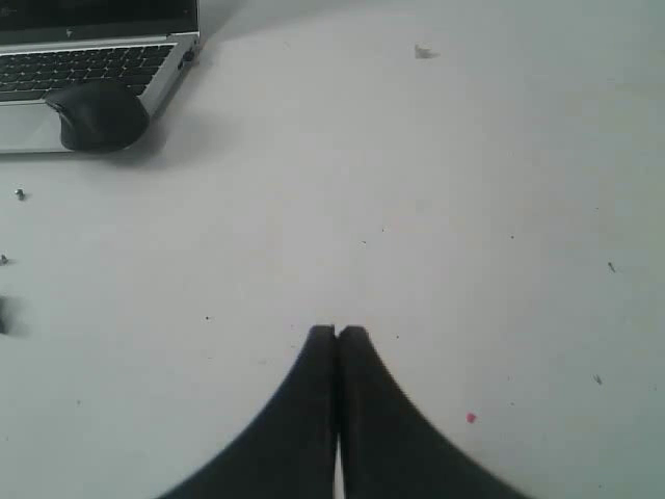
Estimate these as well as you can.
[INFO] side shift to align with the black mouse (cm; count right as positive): -17.1
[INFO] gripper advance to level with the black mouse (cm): 29.0
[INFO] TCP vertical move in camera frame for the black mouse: up
